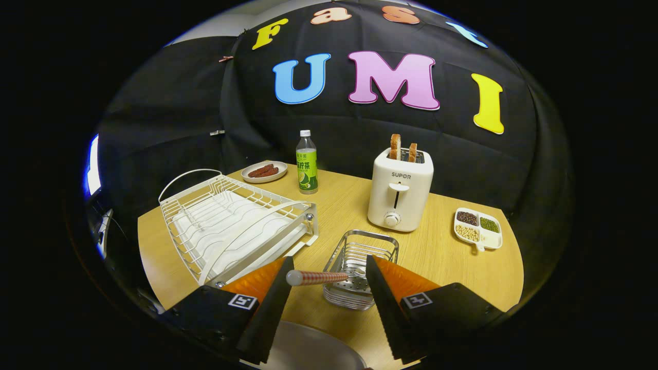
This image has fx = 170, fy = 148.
Which is more close to camera, the table at column 436, row 257 or the spot at pixel column 455, row 138? Tell me briefly. -> The table at column 436, row 257 sits closer.
Where along the depth axis is the spot at pixel column 398, row 295, counting from the camera? Tell me briefly. -> Somewhere near 7.5 centimetres.
How far is the table at column 436, row 257 from the spot at pixel column 452, row 215? Tell me briefly. -> I'd say 20.1 centimetres.
Between the spot at pixel column 425, row 177 and the spot at pixel column 452, row 215, which is nearer the lens? Tell me briefly. -> That's the spot at pixel column 425, row 177.
Find the distance between the spot at pixel column 229, row 145 and the camera. Tell me briefly. -> It's about 86.6 centimetres away.
Depth of the spot at pixel column 436, row 88 from the viewer? Tell me briefly. -> It's about 40.5 centimetres away.
For this image, is the spot at pixel column 313, row 156 less than 100 centimetres away from the camera? (yes/no) -> Yes.
